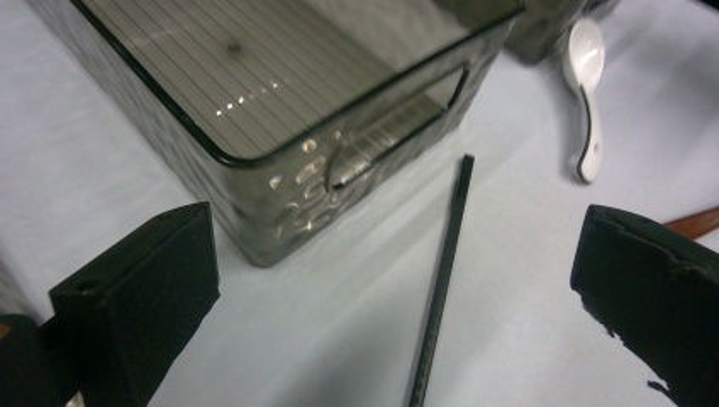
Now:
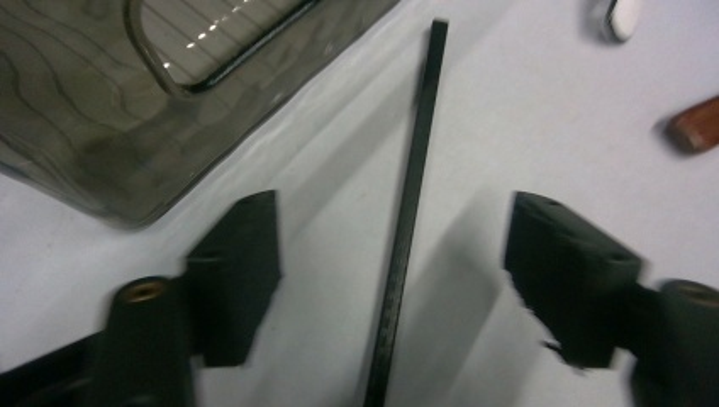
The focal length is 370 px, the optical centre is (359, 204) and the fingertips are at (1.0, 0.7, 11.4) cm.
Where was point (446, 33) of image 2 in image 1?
[473, 164]
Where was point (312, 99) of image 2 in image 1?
[383, 196]
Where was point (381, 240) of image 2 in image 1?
[424, 296]
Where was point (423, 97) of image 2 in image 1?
[455, 205]
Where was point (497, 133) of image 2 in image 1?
[503, 234]
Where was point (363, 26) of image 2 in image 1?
[420, 152]
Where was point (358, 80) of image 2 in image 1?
[413, 187]
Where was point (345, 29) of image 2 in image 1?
[411, 154]
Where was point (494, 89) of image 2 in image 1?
[502, 205]
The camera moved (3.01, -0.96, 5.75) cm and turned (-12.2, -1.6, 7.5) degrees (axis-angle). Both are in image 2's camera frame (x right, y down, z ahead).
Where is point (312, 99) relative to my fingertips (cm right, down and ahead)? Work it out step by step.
Same point in image 1: (383, 196)
Lens distortion: small
With the camera's turn undone = (383, 196) rotated by (12.2, 1.6, -7.5) degrees = (388, 112)
Shift in x = 388 - 312 = 76 px
Pixels from centre = 388 - 359 = 29 px
Depth = (focal length · move right - pixels from centre · move ahead) / shift = (370 · 3.01 - 29 · 5.75) / 76 = (1113.7 - 166.75) / 76 = 946.95 / 76 = 12.5 cm
Right of the camera = (x - centre x) · depth / focal length = (312 - 359) · 12.5 / 370 = -1.6 cm
Down from the camera = (y - centre y) · depth / focal length = (99 - 204) · 12.5 / 370 = -3.5 cm
Offset = (right, down, depth) - fingertips = (-1.6, -3.5, 12.5) - (1.0, 0.7, 11.4) = (-2.6, -4.2, 1.1) cm
Would the fingertips close on that exact spot? no
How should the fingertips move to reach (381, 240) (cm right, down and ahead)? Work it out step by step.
Same point in image 1: (424, 296)
Lens distortion: small
With the camera's turn undone = (424, 296) rotated by (12.2, 1.6, -7.5) degrees = (439, 206)
Shift in x = 439 - 381 = 58 px
Pixels from centre = 439 - 359 = 80 px
Depth = (focal length · move right - pixels from centre · move ahead) / shift = (370 · 3.01 - 80 · 5.75) / 58 = (1113.7 - 460) / 58 = 653.7 / 58 = 11.3 cm
Right of the camera = (x - centre x) · depth / focal length = (381 - 359) · 11.3 / 370 = 0.7 cm
Down from the camera = (y - centre y) · depth / focal length = (240 - 204) · 11.3 / 370 = 1.1 cm
Offset = (right, down, depth) - fingertips = (0.7, 1.1, 11.3) - (1.0, 0.7, 11.4) = (-0.3, 0.4, -0.1) cm
Would the fingertips close on that exact spot? yes
